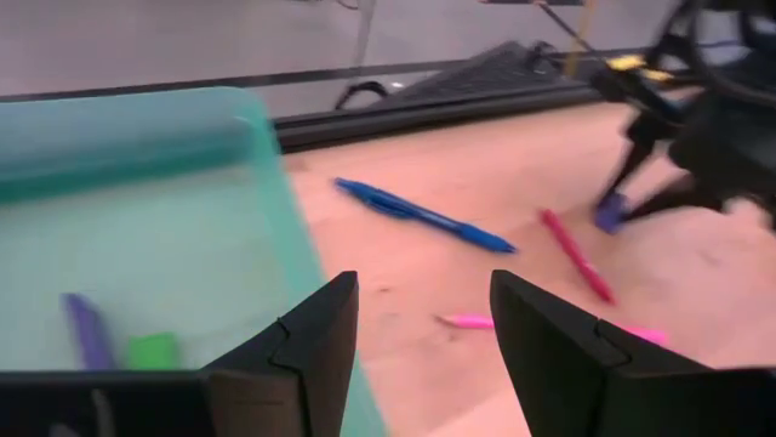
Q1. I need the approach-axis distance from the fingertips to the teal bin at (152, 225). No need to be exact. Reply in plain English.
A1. It's 12 centimetres.

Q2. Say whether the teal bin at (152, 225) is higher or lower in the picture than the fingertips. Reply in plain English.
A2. The teal bin at (152, 225) is higher in the picture.

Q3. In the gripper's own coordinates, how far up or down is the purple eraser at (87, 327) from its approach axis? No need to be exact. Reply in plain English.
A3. Move the gripper 6 centimetres down.

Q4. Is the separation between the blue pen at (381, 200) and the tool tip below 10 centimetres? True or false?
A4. False.

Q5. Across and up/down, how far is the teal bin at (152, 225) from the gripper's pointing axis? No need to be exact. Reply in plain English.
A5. Move the gripper 16 centimetres left and 3 centimetres down.

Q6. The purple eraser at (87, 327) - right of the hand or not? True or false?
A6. False.

